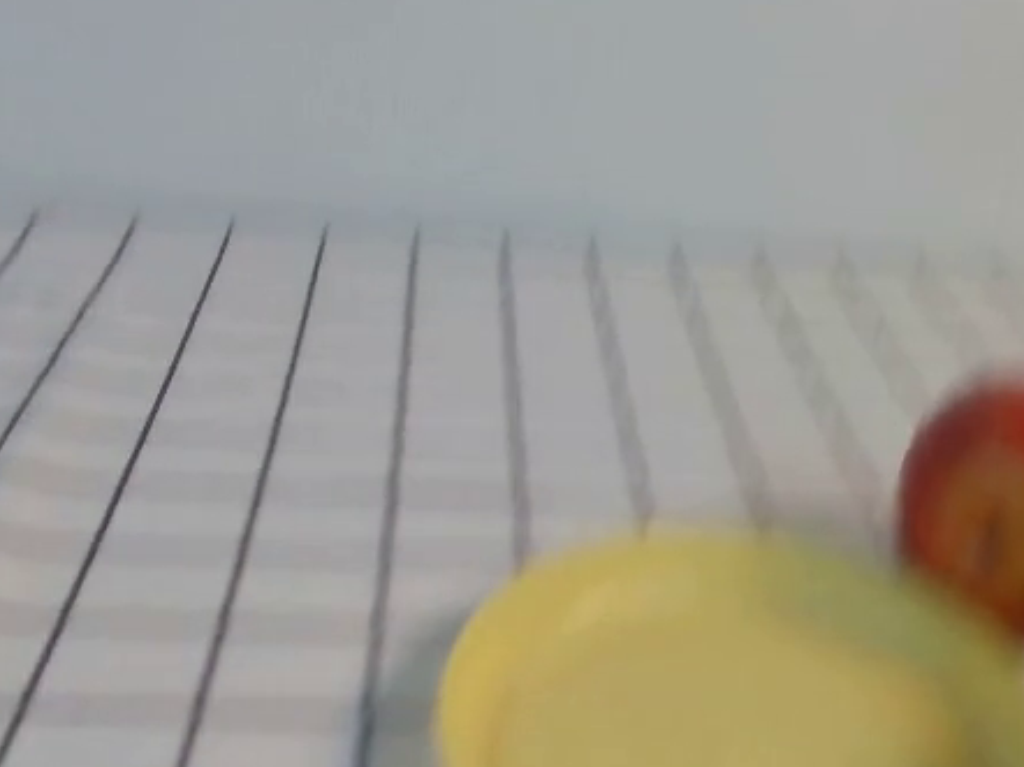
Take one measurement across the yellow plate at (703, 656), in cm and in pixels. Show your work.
Physical size ≈ 17.9 cm
Edge pixels: (450, 658), (1018, 658)
Size in the image = 1018 - 450 = 568 px
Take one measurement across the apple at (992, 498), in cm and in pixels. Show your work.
Physical size ≈ 7.8 cm
Edge pixels: (966, 602), (1023, 377)
Size in the image = sqrt((1023 - 966)^2 + (602 - 377)^2) = 232 px
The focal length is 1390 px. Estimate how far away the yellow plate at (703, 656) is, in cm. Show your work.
Distance = focal length * physical size / size in the image = 1390 * 17.9 / 568 = 43.8 cm
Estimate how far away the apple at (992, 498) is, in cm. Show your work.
Distance = focal length * physical size / size in the image = 1390 * 7.8 / 232 = 46.7 cm
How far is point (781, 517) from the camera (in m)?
0.544
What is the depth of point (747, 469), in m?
0.577
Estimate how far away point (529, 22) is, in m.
0.732
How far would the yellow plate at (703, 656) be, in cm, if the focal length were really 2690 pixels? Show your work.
Distance = focal length * physical size / size in the image = 2690 * 17.9 / 568 = 84.8 cm
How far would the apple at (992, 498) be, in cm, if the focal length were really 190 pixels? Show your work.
Distance = focal length * physical size / size in the image = 190 * 7.8 / 232 = 6.4 cm
